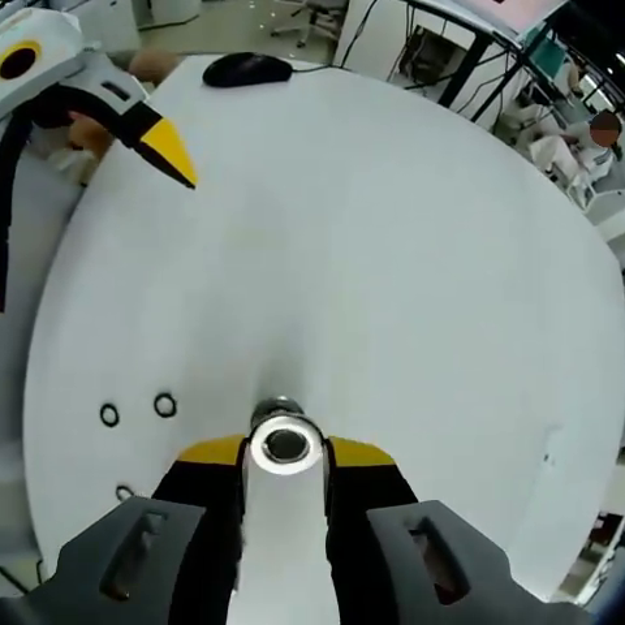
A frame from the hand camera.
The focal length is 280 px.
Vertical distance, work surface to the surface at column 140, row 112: 97 mm
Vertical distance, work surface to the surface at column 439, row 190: 0 mm
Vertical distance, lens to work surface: 193 mm
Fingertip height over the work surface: 59 mm
